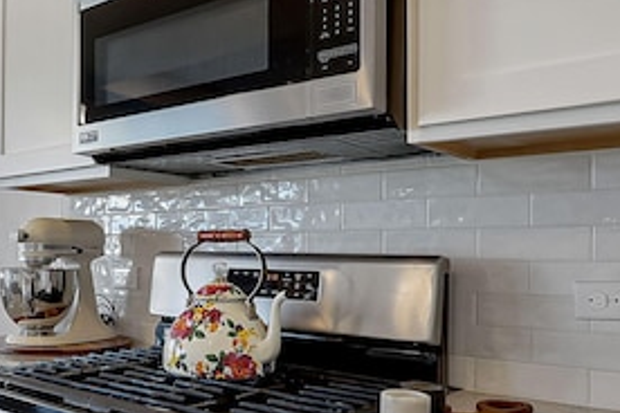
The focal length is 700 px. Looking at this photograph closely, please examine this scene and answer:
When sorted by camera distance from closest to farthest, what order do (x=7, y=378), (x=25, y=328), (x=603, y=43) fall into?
(x=603, y=43), (x=7, y=378), (x=25, y=328)

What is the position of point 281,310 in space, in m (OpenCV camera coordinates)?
(-0.07, 0.24, 1.57)

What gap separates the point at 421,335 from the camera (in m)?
1.42

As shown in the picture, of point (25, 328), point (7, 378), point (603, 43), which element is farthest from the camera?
point (25, 328)

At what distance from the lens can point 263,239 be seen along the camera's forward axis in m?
1.76

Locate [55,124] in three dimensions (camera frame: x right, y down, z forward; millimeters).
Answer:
(-697, -226, 1826)

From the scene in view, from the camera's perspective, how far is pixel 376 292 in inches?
58.4

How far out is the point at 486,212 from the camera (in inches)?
58.4

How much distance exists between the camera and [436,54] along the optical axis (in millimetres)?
1231

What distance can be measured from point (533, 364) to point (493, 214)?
0.97 feet

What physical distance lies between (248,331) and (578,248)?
24.3 inches

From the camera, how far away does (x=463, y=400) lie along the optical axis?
138 cm

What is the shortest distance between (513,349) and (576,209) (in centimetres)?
28

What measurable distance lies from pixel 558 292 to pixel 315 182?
567 mm

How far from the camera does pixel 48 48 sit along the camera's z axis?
73.0 inches

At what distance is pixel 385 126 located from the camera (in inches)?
50.1

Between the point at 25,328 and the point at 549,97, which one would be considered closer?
the point at 549,97

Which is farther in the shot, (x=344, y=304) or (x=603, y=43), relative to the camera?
(x=344, y=304)

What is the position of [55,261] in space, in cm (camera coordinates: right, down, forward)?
(-70, 15, 181)

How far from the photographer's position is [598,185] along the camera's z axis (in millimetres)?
1389

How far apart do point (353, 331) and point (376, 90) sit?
537 mm

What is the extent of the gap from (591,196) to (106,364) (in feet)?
3.35

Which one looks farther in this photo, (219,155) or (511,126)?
(219,155)
